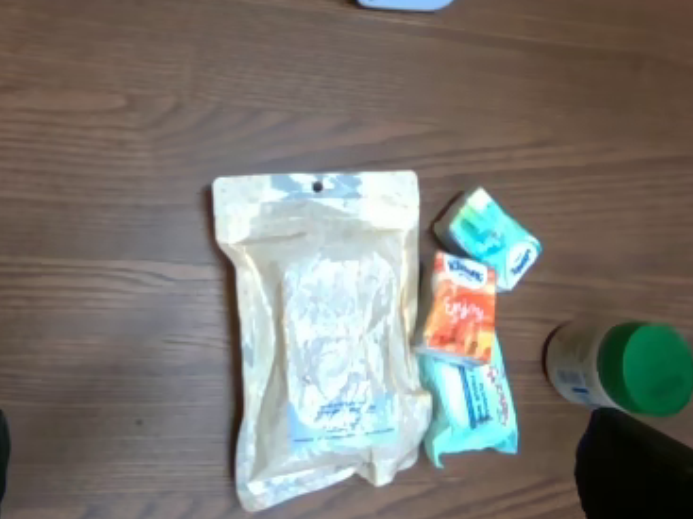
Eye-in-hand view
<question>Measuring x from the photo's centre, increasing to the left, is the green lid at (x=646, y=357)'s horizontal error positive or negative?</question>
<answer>negative</answer>
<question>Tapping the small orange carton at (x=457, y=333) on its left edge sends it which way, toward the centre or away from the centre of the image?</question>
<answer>away from the centre</answer>
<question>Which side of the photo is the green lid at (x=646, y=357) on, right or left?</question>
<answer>right</answer>
